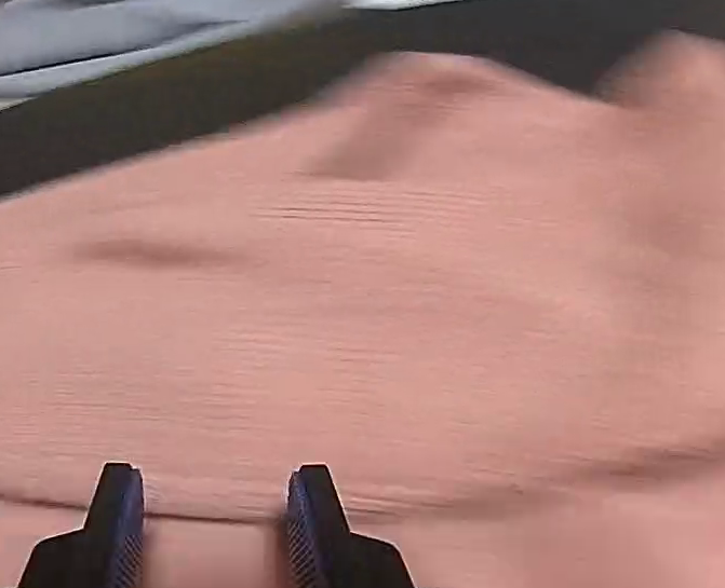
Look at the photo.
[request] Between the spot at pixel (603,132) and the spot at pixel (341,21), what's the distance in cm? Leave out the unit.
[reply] 21.1
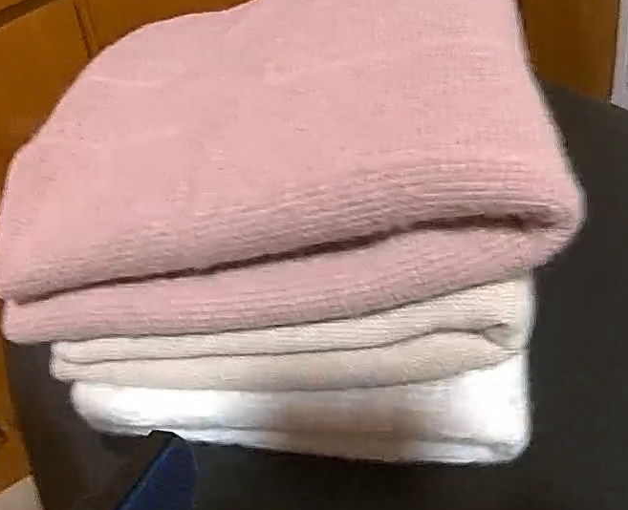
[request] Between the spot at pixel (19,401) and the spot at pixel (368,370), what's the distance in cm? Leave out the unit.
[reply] 27.2
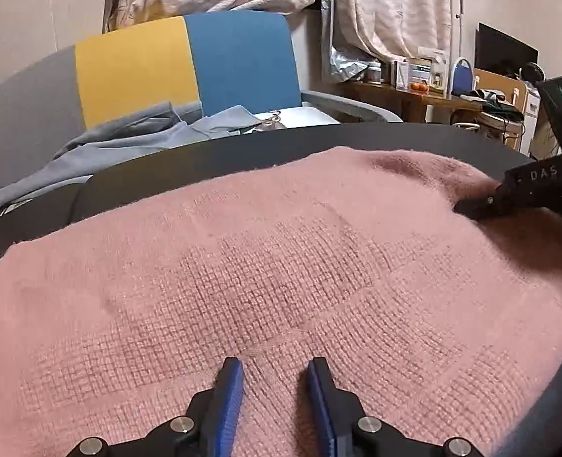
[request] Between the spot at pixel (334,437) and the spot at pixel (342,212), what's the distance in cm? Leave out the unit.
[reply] 13.4
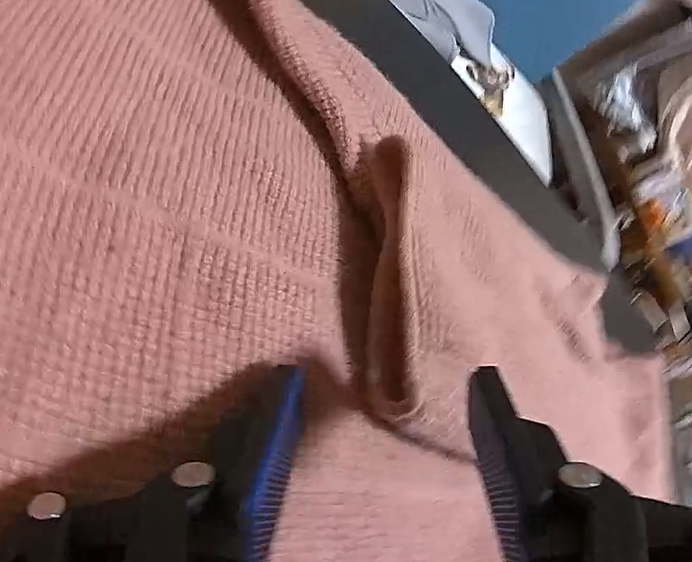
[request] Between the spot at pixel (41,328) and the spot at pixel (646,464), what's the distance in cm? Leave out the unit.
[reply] 39.1
